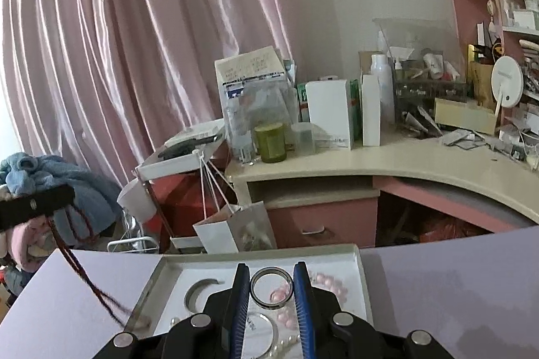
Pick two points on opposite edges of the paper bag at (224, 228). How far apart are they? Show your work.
True size: about 20.1 cm
Edge pixels: (196, 232), (270, 224)
Apparent size = sqrt((270 - 196)^2 + (232 - 224)^2) = 74 px
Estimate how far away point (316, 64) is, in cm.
83.8
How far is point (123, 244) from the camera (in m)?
0.848
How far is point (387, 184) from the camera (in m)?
0.611
